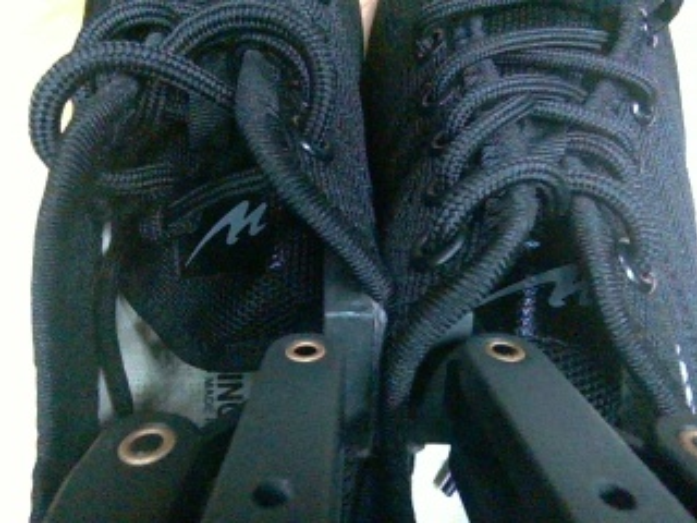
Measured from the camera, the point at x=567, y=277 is 9 cm away.
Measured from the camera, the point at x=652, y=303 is 9 cm away.
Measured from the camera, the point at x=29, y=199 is 18 cm away.
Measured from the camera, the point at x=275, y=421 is 6 cm away.
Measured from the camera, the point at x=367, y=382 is 8 cm away.
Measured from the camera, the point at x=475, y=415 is 7 cm away.
